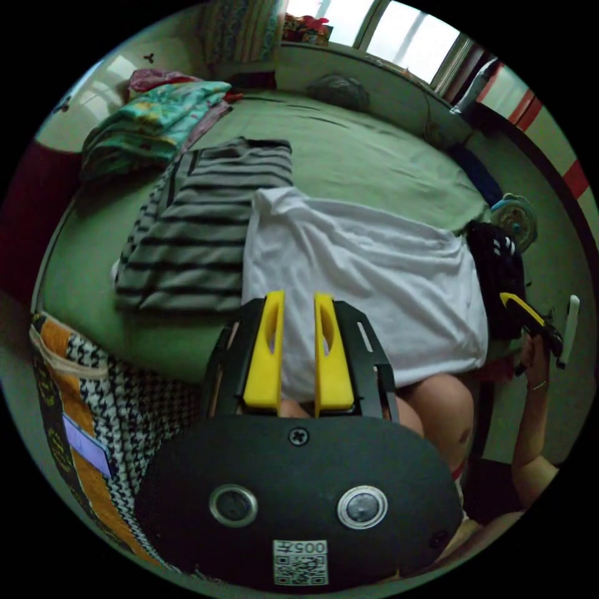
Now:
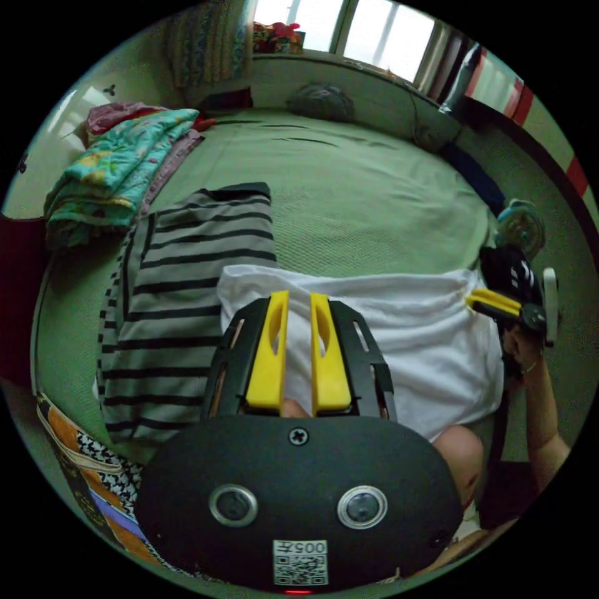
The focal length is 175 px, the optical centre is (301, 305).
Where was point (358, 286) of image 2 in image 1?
[353, 210]
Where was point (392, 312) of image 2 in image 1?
[380, 240]
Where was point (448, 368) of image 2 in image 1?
[431, 297]
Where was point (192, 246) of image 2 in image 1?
[233, 167]
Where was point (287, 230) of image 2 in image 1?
[302, 173]
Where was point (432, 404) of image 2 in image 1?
[416, 323]
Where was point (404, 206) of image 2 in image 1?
[400, 177]
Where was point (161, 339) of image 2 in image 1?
[199, 216]
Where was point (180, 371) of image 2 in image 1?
[208, 242]
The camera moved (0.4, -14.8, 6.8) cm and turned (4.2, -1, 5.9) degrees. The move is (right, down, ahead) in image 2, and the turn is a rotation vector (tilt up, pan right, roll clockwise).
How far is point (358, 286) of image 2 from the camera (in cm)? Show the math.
Match in image 1: (353, 210)
Lens distortion: too large to triangulate
Depth by eye ≈ 25.9 cm
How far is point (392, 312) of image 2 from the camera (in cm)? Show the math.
Match in image 1: (380, 240)
Lens distortion: too large to triangulate
Depth by eye ≈ 27.1 cm
